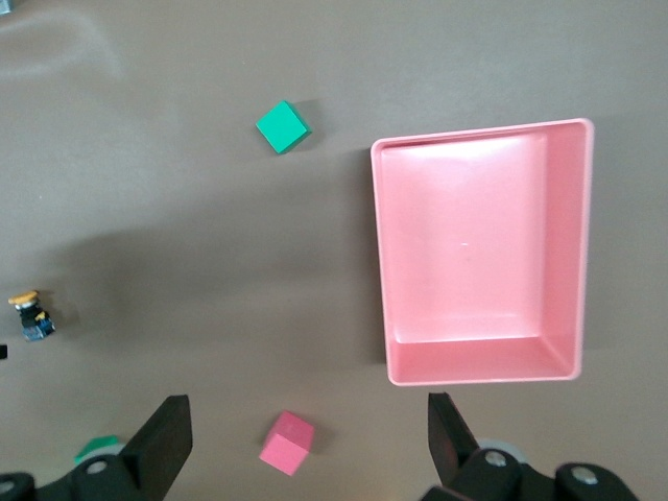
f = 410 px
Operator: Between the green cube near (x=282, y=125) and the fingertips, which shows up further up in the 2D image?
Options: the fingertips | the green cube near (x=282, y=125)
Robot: the green cube near (x=282, y=125)
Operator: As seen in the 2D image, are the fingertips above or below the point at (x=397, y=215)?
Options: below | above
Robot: below
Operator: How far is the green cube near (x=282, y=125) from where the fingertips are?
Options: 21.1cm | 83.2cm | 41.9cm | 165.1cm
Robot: 41.9cm
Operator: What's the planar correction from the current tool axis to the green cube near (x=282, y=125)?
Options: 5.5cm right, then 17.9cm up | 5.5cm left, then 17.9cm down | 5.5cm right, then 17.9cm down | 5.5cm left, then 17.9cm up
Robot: 5.5cm left, then 17.9cm up
